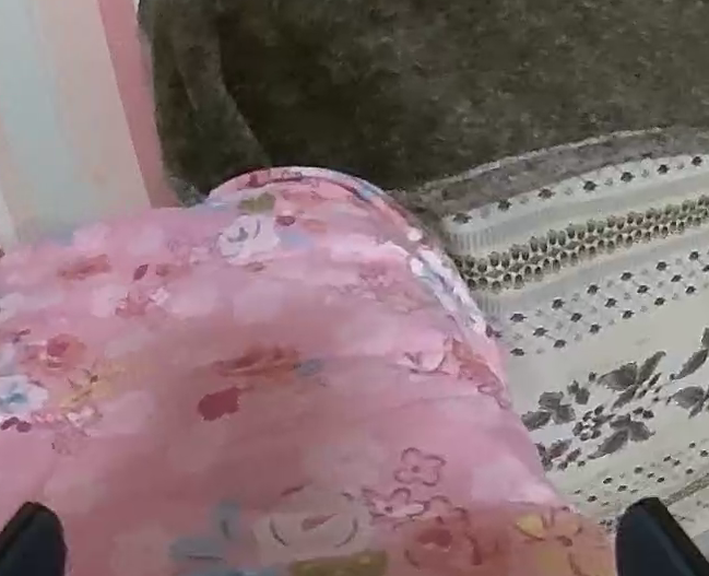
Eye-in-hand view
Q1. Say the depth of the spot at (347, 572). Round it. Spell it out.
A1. seventeen centimetres

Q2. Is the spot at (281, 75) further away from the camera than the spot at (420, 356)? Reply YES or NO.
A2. YES

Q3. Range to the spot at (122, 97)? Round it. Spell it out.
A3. eighty-five centimetres

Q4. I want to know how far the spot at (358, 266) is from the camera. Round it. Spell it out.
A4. thirty-three centimetres

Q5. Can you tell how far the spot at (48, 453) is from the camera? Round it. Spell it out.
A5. twenty-four centimetres

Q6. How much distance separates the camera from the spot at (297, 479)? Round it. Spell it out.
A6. twenty-one centimetres

